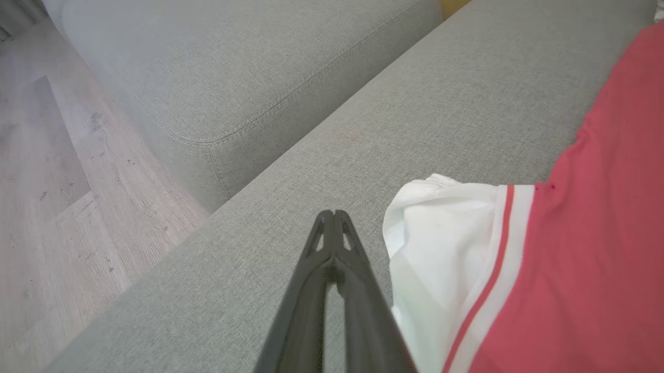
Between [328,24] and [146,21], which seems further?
[146,21]

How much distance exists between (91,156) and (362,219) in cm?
110.8

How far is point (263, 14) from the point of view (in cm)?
39.1

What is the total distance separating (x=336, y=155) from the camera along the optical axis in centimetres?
21.2

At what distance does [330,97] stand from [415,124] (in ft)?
0.606

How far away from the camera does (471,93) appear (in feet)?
0.711

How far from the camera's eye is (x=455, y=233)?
129 millimetres

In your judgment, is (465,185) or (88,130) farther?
(88,130)

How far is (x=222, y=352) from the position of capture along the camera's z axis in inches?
5.54

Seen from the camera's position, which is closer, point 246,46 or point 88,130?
point 246,46

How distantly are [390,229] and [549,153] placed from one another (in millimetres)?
127

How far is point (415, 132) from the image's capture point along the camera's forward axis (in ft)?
0.671

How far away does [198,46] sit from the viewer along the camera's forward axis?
37.1cm

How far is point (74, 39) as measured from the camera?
644mm

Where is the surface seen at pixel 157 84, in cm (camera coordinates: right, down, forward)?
(-25.5, -16.5, 36.0)

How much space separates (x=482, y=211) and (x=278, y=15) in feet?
1.365

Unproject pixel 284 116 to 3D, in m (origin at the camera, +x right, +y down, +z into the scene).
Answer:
(-0.062, -0.106, 0.328)

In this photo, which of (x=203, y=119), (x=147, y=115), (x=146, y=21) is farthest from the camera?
(x=146, y=21)

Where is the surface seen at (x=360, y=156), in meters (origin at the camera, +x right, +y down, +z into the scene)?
(0.023, -0.033, 0.204)

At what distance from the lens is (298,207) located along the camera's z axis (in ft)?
0.619

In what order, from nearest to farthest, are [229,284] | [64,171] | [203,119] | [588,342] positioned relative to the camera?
[588,342]
[229,284]
[203,119]
[64,171]

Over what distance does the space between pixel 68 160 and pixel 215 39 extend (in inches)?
35.91

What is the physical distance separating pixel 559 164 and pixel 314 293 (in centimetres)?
17.8
